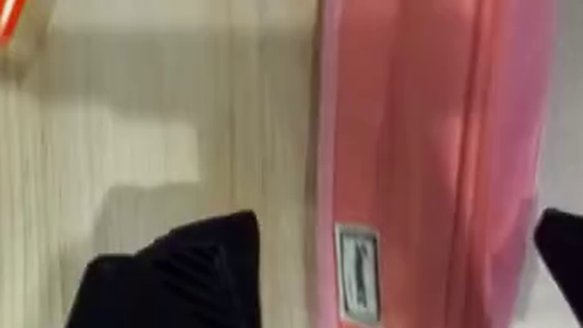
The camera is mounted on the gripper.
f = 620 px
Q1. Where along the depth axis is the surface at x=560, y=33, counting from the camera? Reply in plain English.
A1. Along the camera's viewing axis, the surface at x=560, y=33 is 10.7 in out.

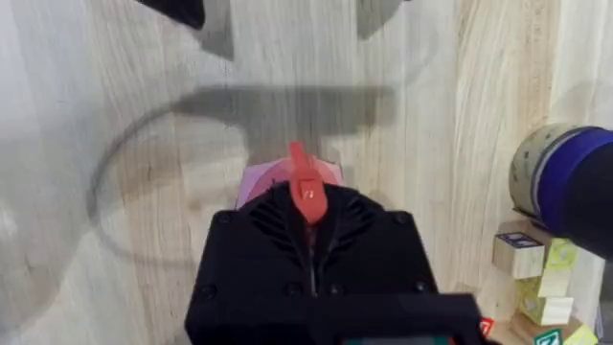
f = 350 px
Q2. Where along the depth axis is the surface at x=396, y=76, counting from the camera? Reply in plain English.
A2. Along the camera's viewing axis, the surface at x=396, y=76 is 11.1 in out.

